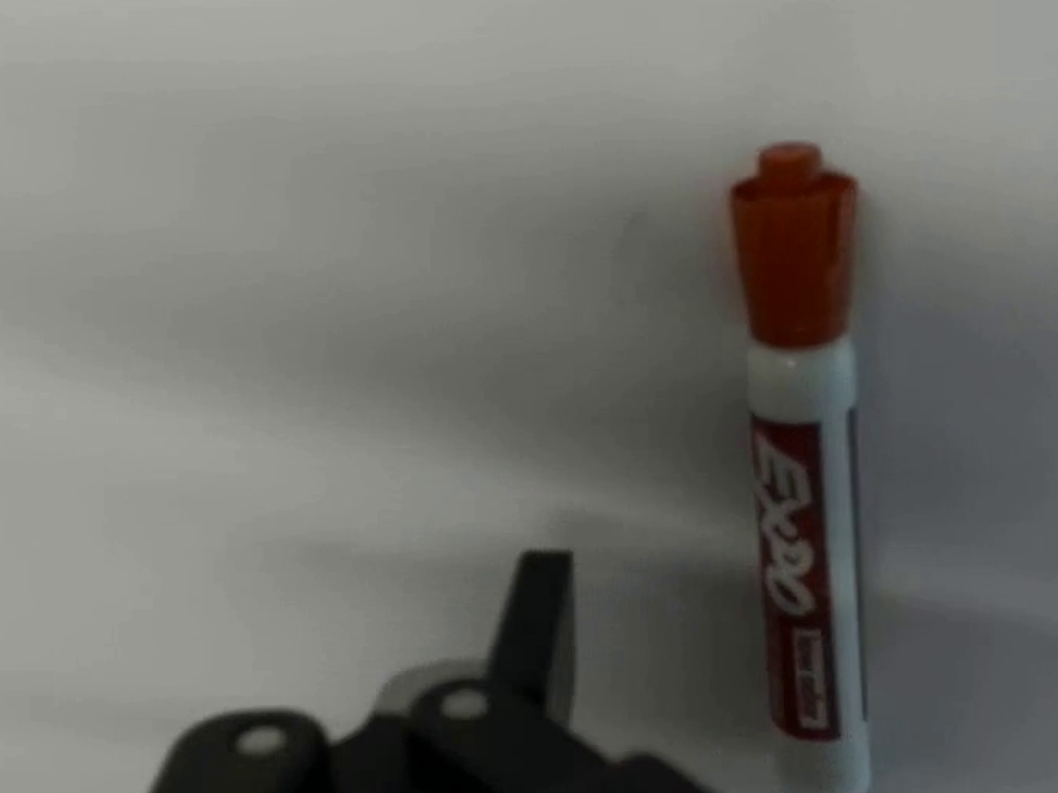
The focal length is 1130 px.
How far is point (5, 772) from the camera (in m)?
0.200
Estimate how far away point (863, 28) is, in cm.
16.4
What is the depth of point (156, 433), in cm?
17.5
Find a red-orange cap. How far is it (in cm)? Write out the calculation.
Location: (795, 200)
Edge pixels: (793, 142), (793, 347)
Size in the image = 347 - 142 = 205 px
True size ≈ 3.0 cm
Depth = focal length · true size / size in the image = 1130 · 3.0 / 205 = 16.5 cm
